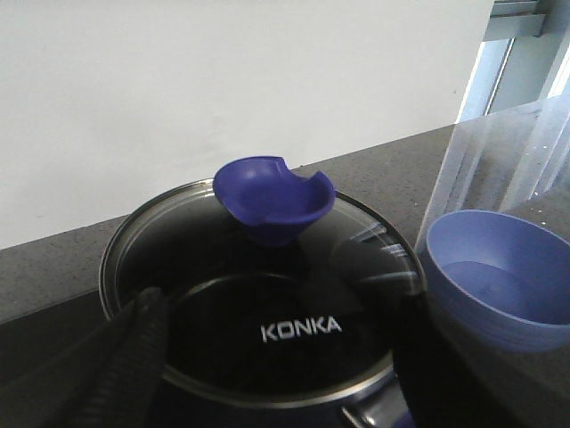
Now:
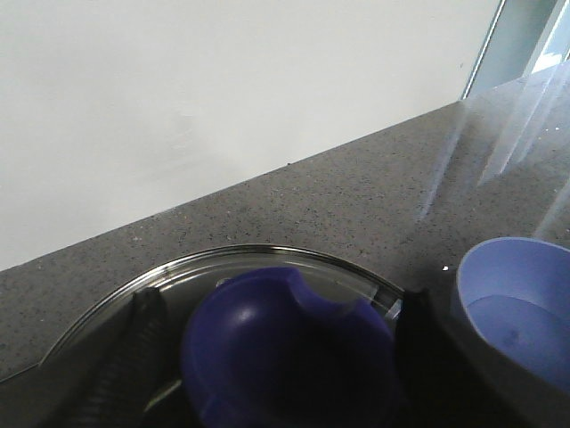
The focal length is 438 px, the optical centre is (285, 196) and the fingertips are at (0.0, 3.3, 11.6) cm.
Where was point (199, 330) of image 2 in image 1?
[222, 176]
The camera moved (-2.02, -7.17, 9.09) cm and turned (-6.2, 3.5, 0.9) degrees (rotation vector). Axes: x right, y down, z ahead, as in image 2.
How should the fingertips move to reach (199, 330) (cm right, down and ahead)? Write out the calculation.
In image 1: (222, 176)
Lens distortion: small
With the camera's turn undone = (222, 176) rotated by (6.2, -3.5, -0.9) degrees = (193, 129)
Parallax in y = 129 - 330 = -201 px
Pixels from centre = 129 - 196 = -67 px
Depth = (focal length * move down - pixels from centre * move ahead) / parallax = (438 * (-7.17) - (-67) * 9.09) / (-201) = (-3140.46 - (-609.03)) / (-201) = -2531.43 / (-201) = 12.6 cm
Right of the camera = (x - centre x) * depth / focal length = (199 - 285) * 12.6 / 438 = -2.5 cm
Down from the camera = (y - centre y) * depth / focal length = (330 - 196) * 12.6 / 438 = 3.9 cm
From the fingertips = (right, down, depth) - fingertips = (-2.5, 3.9, 12.6) - (0.0, 3.3, 11.6) = (-2.5, 0.6, 1.0) cm
Between the fingers? maybe
